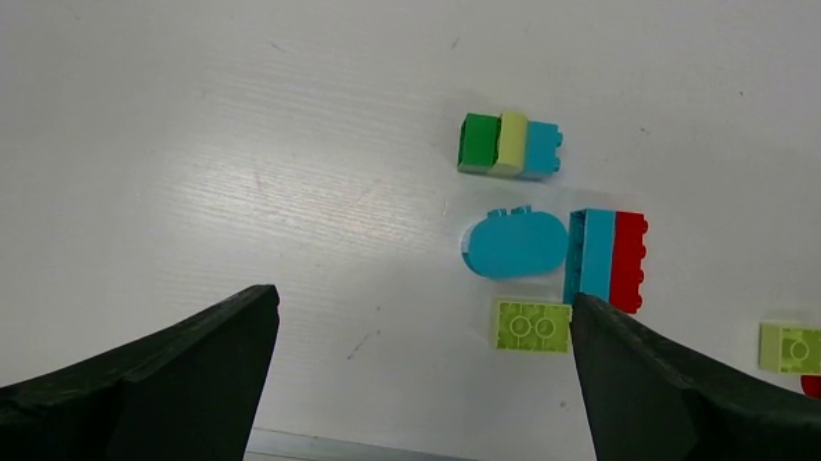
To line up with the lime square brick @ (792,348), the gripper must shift right.
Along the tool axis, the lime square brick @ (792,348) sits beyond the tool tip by 92 mm.
